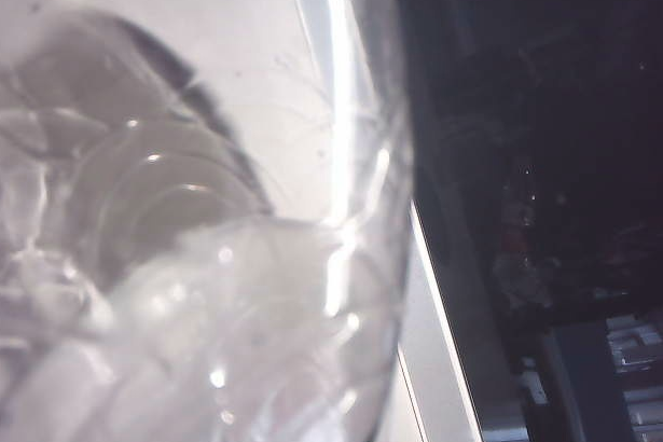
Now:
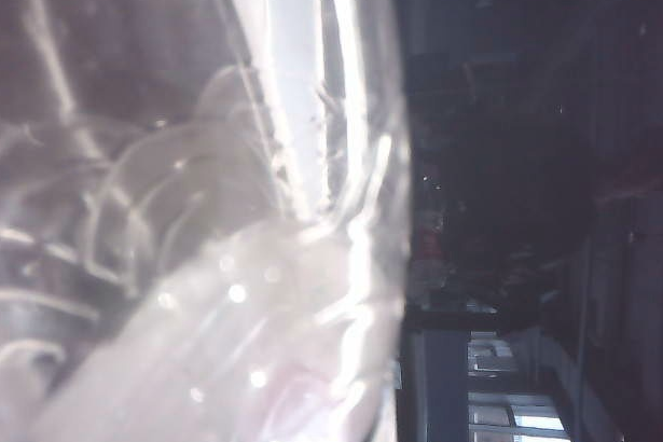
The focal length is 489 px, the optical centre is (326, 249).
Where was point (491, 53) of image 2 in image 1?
[541, 31]
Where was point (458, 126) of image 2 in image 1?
[527, 110]
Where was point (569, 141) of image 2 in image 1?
[651, 92]
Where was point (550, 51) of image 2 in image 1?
[602, 10]
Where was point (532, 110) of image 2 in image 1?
[600, 72]
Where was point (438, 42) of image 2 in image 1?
[484, 38]
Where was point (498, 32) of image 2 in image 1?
[543, 10]
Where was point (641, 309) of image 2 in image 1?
out of view
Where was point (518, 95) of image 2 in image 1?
[581, 62]
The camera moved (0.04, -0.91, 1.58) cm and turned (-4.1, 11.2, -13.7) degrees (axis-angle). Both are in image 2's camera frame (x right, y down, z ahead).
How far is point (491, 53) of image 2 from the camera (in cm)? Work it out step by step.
In image 1: (541, 31)
Lens distortion: small
Without the rotation = (541, 31) rotated by (4.1, -11.2, 13.7) degrees = (486, 50)
Shift in x = 486 − 491 = -5 px, too small to triangulate
Estimated depth ≈ 45.1 cm
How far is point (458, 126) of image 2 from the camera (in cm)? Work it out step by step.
In image 1: (527, 110)
Lens distortion: small
Without the rotation = (527, 110) rotated by (4.1, -11.2, 13.7) degrees = (455, 121)
Shift in y = 121 − 126 = -5 px, too small to triangulate
Estimated depth ≈ 46.7 cm
